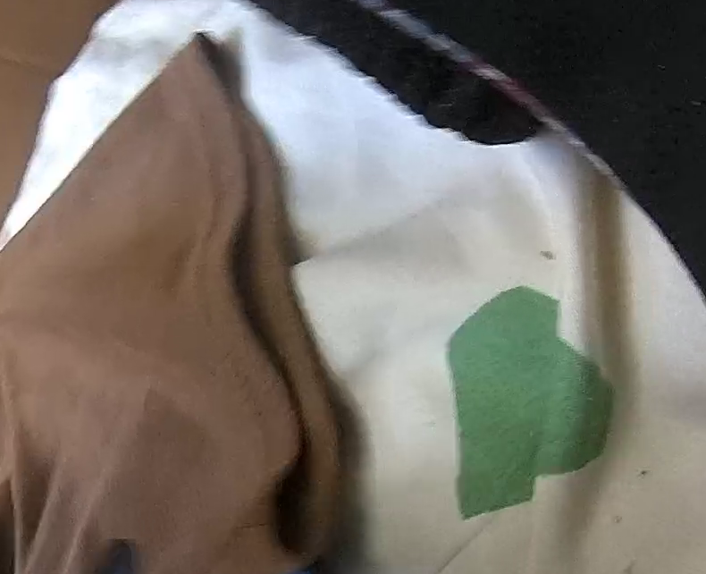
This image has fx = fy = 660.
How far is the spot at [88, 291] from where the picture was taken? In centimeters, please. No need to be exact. Roughly 21 cm.
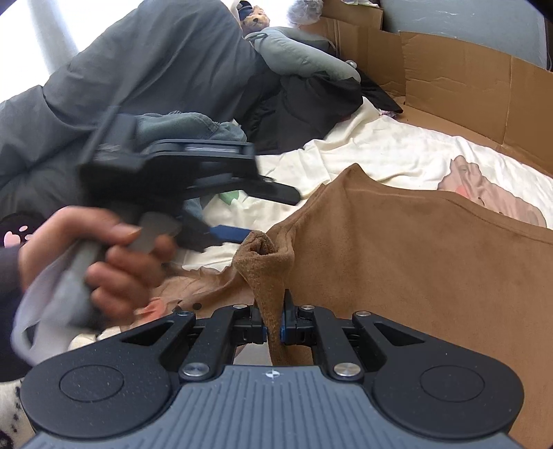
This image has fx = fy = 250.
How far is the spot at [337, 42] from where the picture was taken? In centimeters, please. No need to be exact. Roughly 58 cm.
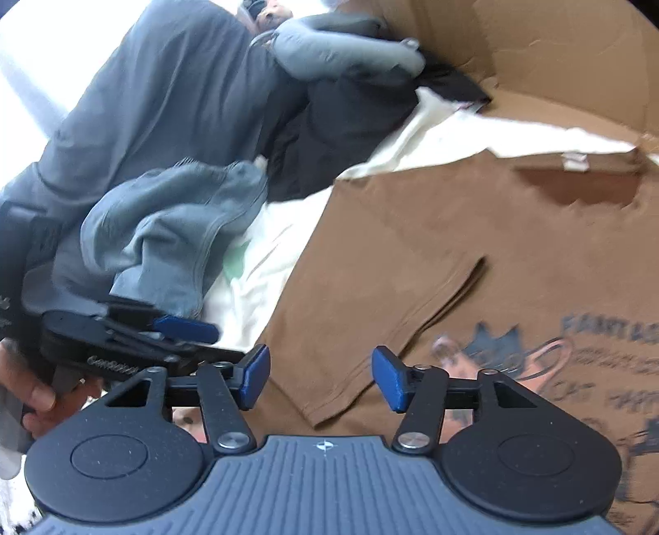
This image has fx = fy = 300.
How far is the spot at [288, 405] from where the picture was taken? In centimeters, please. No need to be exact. Roughly 23 cm.
